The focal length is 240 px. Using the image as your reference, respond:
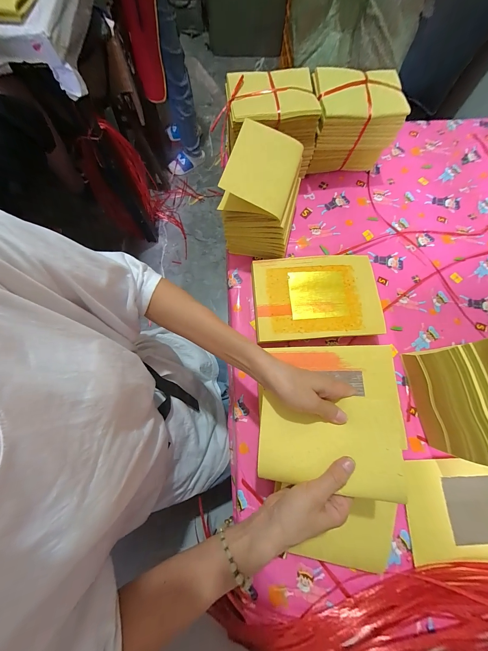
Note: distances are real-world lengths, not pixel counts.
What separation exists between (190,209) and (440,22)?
120.1 centimetres

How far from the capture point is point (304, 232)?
0.509m

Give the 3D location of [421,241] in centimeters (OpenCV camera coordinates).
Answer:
(38.0, -18.0, 50.6)

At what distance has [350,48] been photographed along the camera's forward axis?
1.760ft

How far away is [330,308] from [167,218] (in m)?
1.259

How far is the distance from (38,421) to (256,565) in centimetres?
25.0

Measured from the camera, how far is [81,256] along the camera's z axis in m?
0.250

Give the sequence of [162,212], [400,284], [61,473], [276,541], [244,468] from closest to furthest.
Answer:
[61,473] → [276,541] → [244,468] → [400,284] → [162,212]

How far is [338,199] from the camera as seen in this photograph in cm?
52.8

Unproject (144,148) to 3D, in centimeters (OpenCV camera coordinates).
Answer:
(-55.9, -100.0, 133.9)

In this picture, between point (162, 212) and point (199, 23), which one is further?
point (199, 23)

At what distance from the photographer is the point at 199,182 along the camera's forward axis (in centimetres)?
147.8

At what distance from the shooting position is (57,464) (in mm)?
176

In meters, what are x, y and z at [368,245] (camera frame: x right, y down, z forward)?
(0.260, -0.167, 0.497)

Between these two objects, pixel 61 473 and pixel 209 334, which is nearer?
pixel 61 473

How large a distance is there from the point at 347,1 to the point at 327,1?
49 millimetres

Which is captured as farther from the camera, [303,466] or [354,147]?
[354,147]

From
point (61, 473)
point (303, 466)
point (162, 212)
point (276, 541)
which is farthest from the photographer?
point (162, 212)

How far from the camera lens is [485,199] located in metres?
0.533

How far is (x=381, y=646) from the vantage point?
0.303m

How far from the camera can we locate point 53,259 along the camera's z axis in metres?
0.221

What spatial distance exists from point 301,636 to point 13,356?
1.572 ft

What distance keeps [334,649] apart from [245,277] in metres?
0.555
